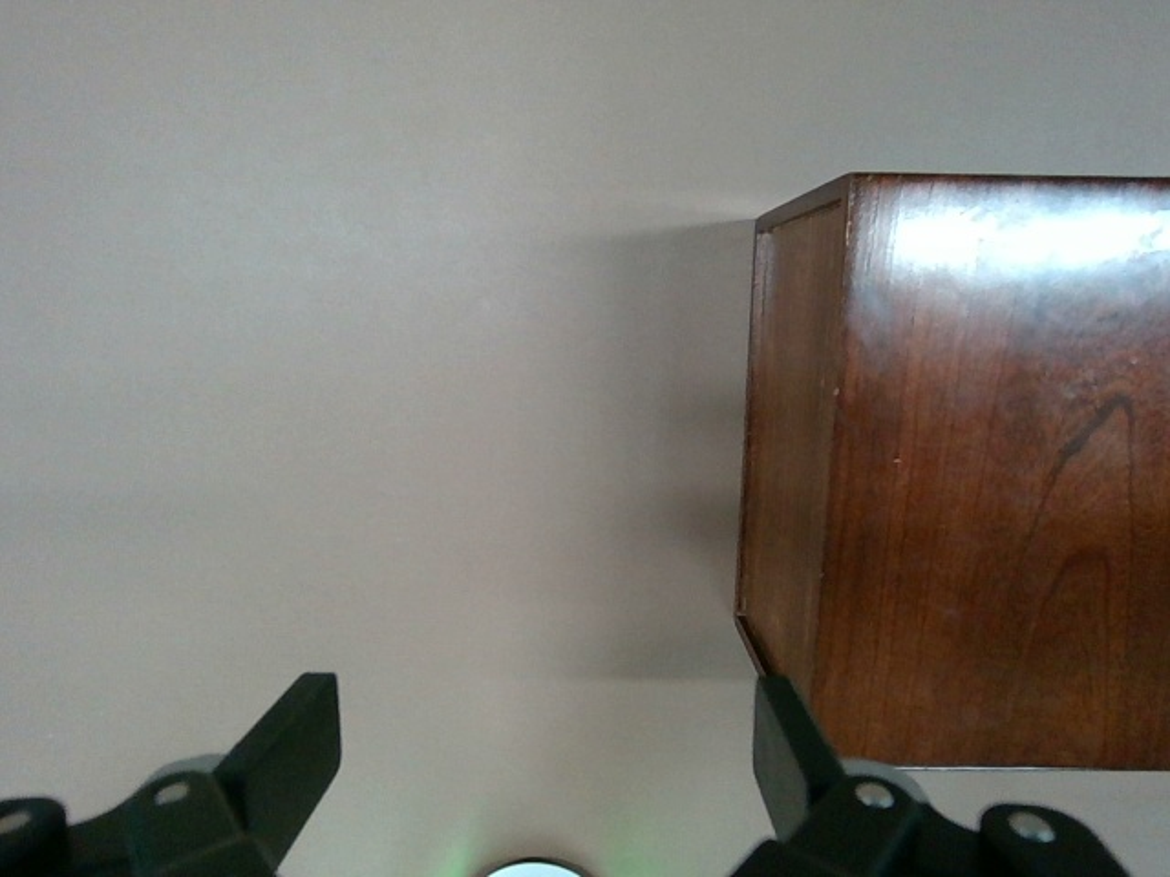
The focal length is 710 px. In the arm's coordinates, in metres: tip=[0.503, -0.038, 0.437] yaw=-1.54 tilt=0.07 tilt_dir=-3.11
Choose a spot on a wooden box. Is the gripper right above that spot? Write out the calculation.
Wooden box: pixel (957, 525)
Where the gripper would land: (578, 436)
Gap right in the image ~ 0.216 m
Gap up in the image ~ -0.024 m
Image right, in the arm's axes = (cos(yaw), sin(yaw)) = (cos(-1.54), sin(-1.54)) = (0.031, -1.000)
Image up, in the arm's axes = (-sin(yaw), cos(yaw)) = (1.000, 0.031)
Move = gap right * image right + gap up * image up = 0.216 * (0.031, -1.000) + (-0.024) * (1.000, 0.031) = (-0.017, -0.217) m
Goal = tip + move = (0.503, -0.038) + (-0.017, -0.217) = (0.486, -0.255) m
Length of the move = sqrt((-0.017)**2 + (-0.217)**2) = 0.218 m
Lined up (within 0.02 m)? 0.218 >= 0.02, so no
